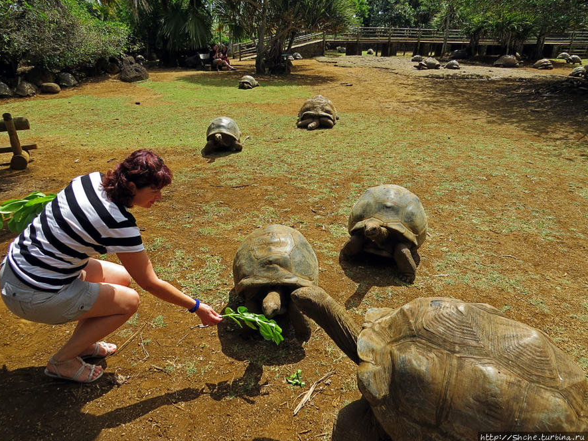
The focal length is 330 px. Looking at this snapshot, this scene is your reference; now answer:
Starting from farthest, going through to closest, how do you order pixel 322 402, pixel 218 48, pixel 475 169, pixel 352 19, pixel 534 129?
pixel 218 48 → pixel 352 19 → pixel 534 129 → pixel 475 169 → pixel 322 402

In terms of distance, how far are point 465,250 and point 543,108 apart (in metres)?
10.1

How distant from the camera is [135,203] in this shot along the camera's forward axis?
198 centimetres

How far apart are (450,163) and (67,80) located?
15968 millimetres

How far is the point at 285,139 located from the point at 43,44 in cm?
1199

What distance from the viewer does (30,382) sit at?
2245 millimetres

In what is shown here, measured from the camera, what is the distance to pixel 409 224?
137 inches

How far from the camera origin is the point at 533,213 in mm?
4719

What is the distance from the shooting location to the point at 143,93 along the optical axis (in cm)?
1370

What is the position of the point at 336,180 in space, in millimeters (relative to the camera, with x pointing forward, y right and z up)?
(5794, 737, 691)

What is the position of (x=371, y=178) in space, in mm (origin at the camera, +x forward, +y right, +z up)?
(5860, 1379, 746)

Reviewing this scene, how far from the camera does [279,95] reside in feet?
45.8

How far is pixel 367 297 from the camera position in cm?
319

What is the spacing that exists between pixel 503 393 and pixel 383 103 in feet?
39.2

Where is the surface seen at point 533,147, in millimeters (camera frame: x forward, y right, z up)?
(7533, 5439, 1648)

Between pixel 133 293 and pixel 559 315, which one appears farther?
pixel 559 315

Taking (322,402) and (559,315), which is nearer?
(322,402)

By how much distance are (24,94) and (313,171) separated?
1323 centimetres

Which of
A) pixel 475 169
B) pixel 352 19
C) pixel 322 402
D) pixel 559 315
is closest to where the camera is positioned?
pixel 322 402

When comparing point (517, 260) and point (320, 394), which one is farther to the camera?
point (517, 260)

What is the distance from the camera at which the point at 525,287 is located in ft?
10.9

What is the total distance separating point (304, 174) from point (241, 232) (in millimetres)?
2253

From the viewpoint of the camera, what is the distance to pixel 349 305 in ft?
10.1
